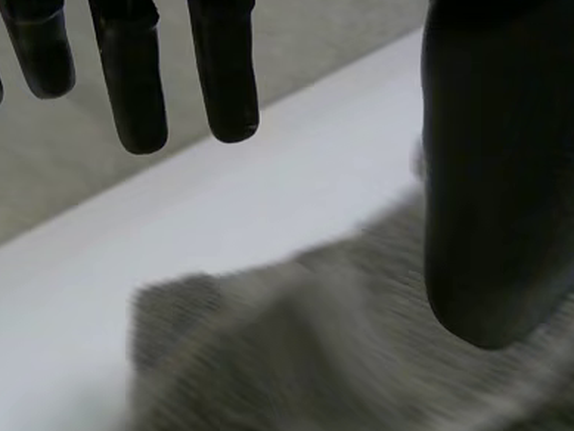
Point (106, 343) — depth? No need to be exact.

Its depth is about 365 millimeters.

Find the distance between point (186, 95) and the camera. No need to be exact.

Around 723 millimeters.

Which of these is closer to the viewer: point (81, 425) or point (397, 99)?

Point (81, 425) is closer to the camera.

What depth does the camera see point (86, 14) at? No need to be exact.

Depth: 633 millimeters.

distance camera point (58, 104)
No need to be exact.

Estimated at 628 millimeters.

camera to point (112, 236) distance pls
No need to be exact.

Point (112, 236) sits about 522 millimeters away.

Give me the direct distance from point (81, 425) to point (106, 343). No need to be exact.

Looks like 73 millimeters.

